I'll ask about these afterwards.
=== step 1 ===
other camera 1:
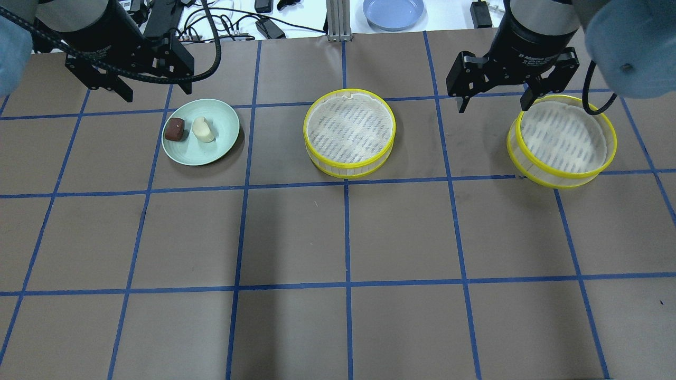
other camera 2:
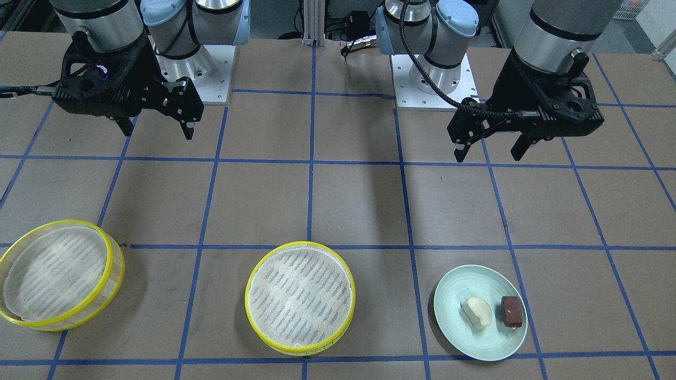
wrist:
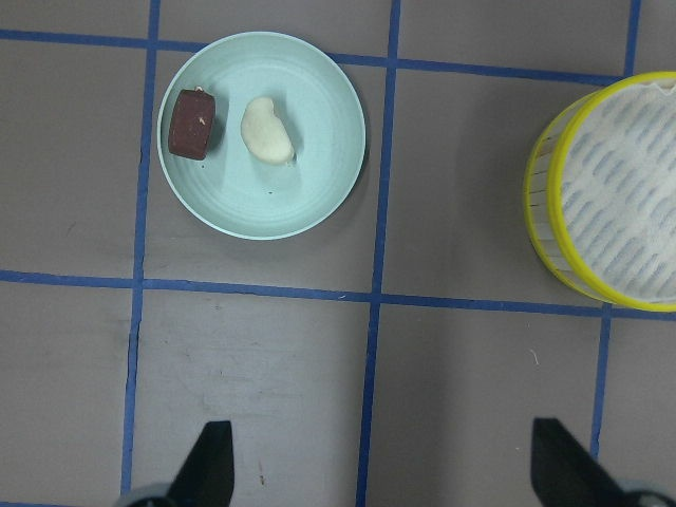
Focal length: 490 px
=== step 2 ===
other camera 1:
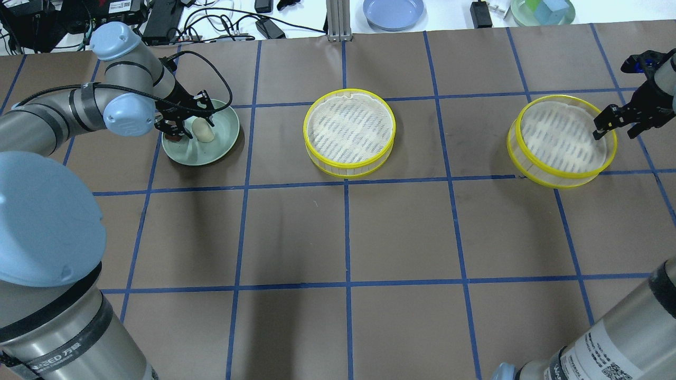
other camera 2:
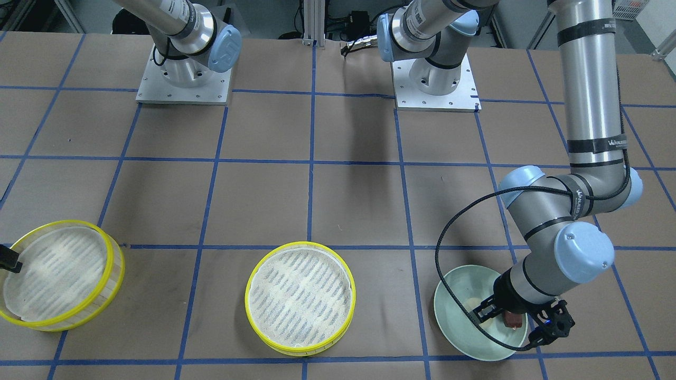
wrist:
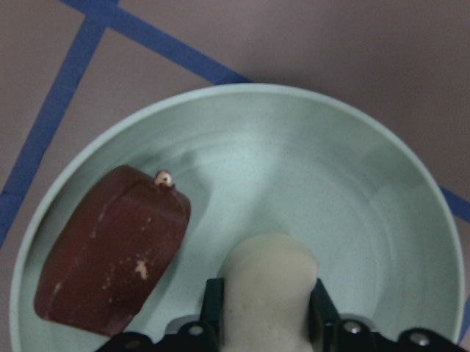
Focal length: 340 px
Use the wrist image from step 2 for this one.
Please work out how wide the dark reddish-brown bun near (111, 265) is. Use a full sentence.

The dark reddish-brown bun near (111, 265) is approximately 4.0 cm in width.

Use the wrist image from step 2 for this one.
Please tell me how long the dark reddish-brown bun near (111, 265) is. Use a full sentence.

From one end to the other, the dark reddish-brown bun near (111, 265) is roughly 5.7 cm.

